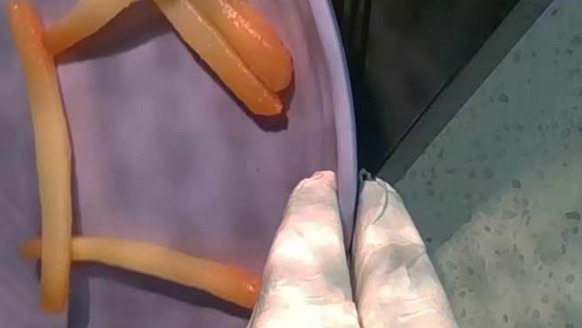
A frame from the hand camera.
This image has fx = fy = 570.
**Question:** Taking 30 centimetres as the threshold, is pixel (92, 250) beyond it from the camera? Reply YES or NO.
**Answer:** NO

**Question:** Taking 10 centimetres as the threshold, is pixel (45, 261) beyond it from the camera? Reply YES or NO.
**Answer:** YES

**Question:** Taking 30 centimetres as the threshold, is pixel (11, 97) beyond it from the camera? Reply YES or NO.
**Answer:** NO

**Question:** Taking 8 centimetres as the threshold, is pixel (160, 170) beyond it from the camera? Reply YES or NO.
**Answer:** YES

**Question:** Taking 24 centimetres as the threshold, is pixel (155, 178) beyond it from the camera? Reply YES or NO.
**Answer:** NO

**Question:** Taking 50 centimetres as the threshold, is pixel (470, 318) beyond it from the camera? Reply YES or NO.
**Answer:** NO

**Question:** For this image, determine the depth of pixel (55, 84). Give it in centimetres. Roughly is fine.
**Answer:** 18 centimetres from the camera.

